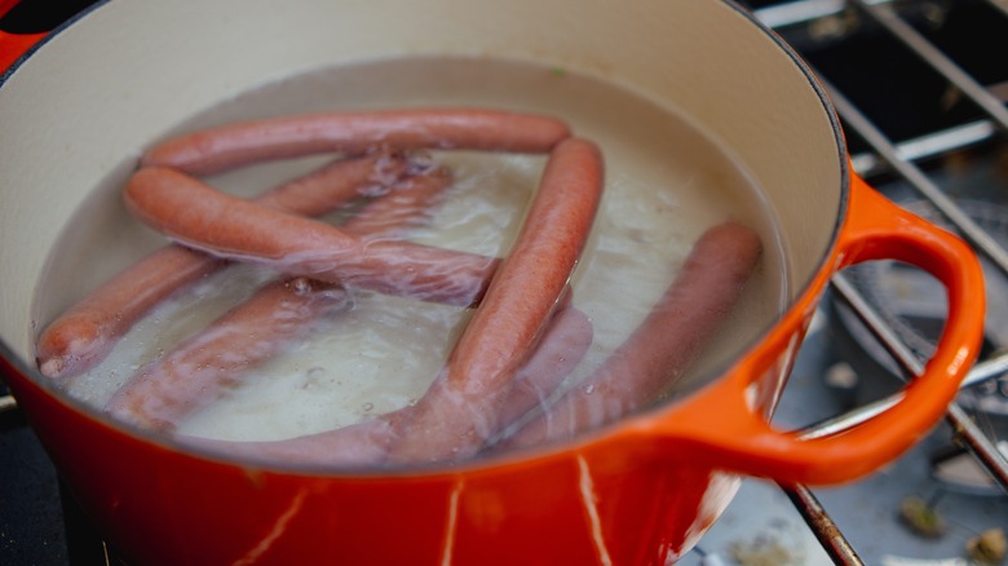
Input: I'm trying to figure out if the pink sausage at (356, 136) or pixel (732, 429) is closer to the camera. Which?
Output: Pixel (732, 429) is closest.
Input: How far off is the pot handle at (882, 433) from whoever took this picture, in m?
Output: It's 0.357 meters away.
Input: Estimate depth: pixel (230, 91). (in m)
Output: Pixel (230, 91) sits about 0.560 meters away.
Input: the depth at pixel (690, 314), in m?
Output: The camera is 0.453 meters from pixel (690, 314).
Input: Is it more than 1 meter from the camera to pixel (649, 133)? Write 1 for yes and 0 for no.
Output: 0
